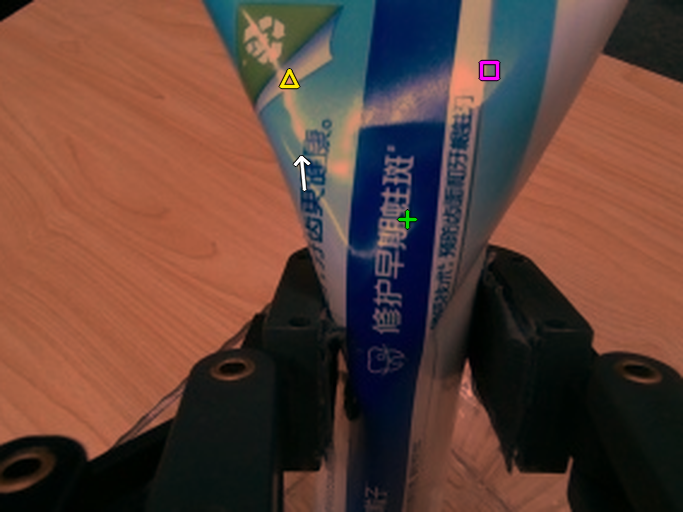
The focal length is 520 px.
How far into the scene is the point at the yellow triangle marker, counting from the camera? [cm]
About 7 centimetres
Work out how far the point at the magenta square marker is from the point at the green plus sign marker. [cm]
About 2 centimetres
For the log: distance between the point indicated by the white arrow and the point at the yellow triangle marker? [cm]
About 1 centimetre
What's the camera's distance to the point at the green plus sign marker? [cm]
About 7 centimetres
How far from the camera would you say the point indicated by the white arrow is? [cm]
About 8 centimetres
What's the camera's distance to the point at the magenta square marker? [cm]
About 7 centimetres
